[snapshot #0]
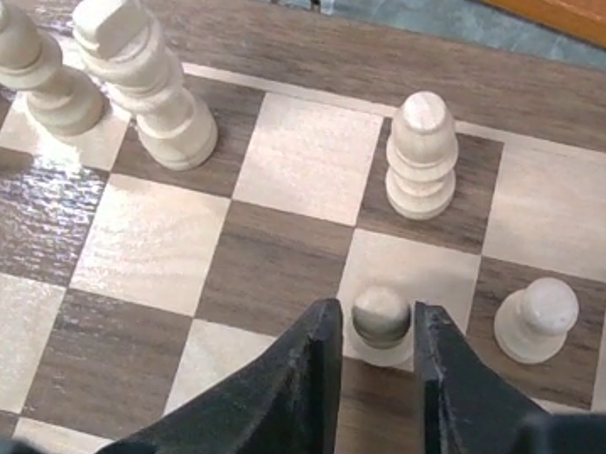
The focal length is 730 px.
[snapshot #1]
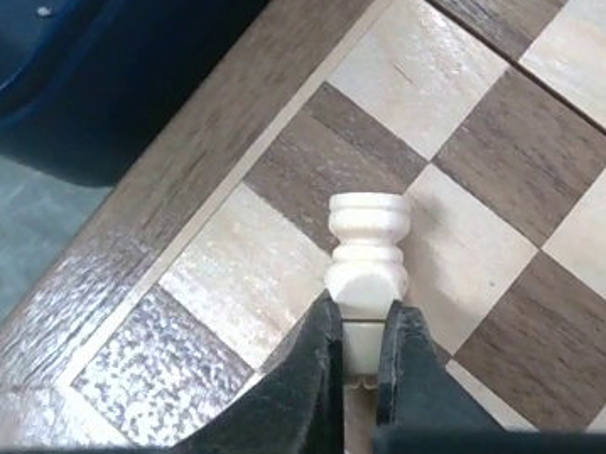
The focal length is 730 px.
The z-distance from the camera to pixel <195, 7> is 170 millimeters.
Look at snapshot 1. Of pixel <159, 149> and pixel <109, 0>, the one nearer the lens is pixel <109, 0>.
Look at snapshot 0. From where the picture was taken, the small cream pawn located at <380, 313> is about 147 millimeters away.
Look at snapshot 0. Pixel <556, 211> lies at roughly 170 millimeters from the camera.
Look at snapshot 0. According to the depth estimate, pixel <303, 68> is 190 millimeters from the camera.
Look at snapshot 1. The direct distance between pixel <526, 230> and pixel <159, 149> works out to 86 millimeters.
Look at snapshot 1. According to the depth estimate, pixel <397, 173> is 162 millimeters from the camera.
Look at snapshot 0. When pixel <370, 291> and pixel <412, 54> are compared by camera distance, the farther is pixel <412, 54>.
